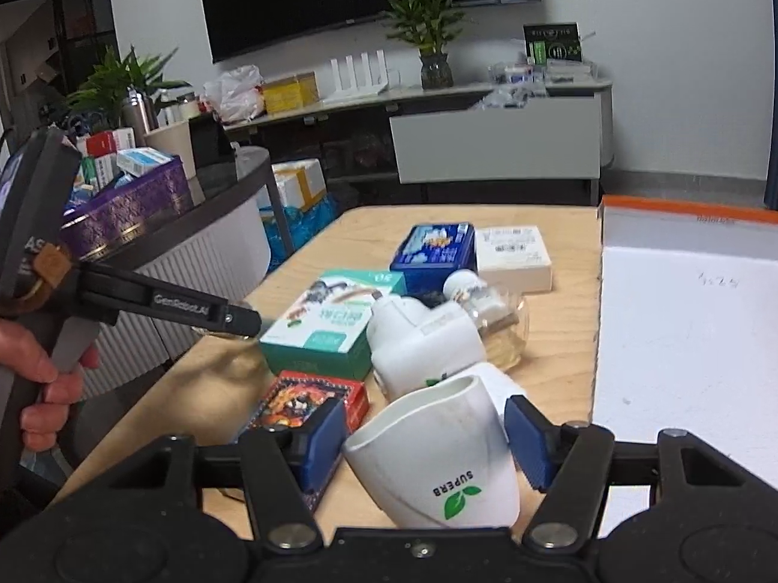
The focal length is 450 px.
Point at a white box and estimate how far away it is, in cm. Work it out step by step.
Pixel: (511, 255)
Opposite edges: (476, 261), (549, 258)
Size in pixels = √((549 - 476)² + (261 - 258)²) = 73 px
Physical size ≈ 5.8 cm
Depth = focal length · physical size / size in pixels = 450 · 5.8 / 73 = 35.8 cm
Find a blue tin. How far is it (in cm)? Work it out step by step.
Pixel: (431, 253)
Opposite edges: (392, 260), (474, 257)
Size in pixels = √((474 - 392)² + (260 - 257)²) = 82 px
Physical size ≈ 6.6 cm
Depth = focal length · physical size / size in pixels = 450 · 6.6 / 82 = 36.2 cm
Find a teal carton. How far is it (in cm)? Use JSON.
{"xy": [322, 334], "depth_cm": 28.4}
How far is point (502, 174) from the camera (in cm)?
126.1
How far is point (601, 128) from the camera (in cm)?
112.0
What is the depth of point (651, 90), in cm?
138.0
